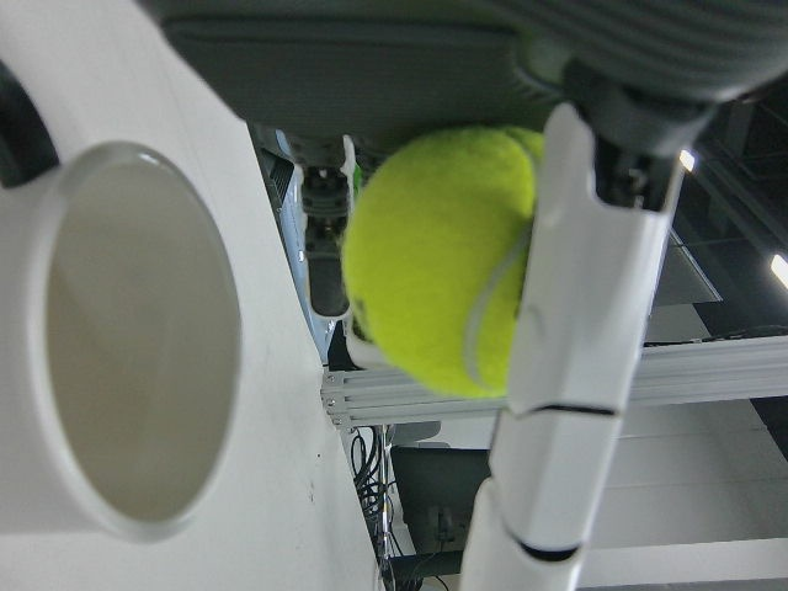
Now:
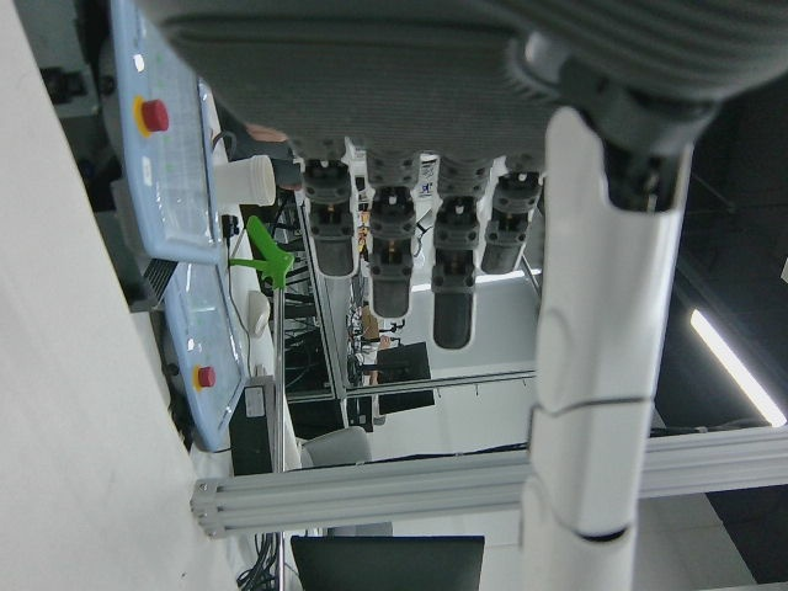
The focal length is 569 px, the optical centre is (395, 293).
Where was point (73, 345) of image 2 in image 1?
[236, 218]
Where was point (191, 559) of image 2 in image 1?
[322, 444]
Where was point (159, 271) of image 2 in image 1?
[280, 176]
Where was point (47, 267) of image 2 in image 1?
[214, 139]
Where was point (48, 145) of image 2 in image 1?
hidden
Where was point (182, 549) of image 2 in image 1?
[316, 433]
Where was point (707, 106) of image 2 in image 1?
on the gripper
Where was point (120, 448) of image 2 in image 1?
[271, 325]
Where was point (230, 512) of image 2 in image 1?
[353, 403]
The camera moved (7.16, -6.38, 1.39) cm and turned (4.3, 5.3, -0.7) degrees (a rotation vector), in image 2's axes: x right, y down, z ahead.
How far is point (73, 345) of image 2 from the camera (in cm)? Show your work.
Match in image 1: (236, 218)
Lens distortion: small
Corrected for the turn = (236, 218) rotated by (-4.3, -5.3, 0.7) degrees = (180, 257)
Parallax in x = 180 - 73 = 107 px
Pixels from centre = 180 - 395 = -215 px
Depth = (focal length * move right - pixels from centre * move ahead) / parallax = (569 * 7.16 - (-215) * 1.39) / 107 = (4074.04 - (-298.85)) / 107 = 4372.89 / 107 = 40.9 cm
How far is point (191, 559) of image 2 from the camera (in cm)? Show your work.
Match in image 1: (322, 444)
Lens distortion: small
Corrected for the turn = (322, 444) rotated by (-4.3, -5.3, 0.7) degrees = (263, 492)
Parallax in x = 263 - 191 = 72 px
Pixels from centre = 263 - 395 = -132 px
Depth = (focal length * move right - pixels from centre * move ahead) / parallax = (569 * 7.16 - (-132) * 1.39) / 72 = (4074.04 - (-183.48)) / 72 = 4257.52 / 72 = 59.1 cm
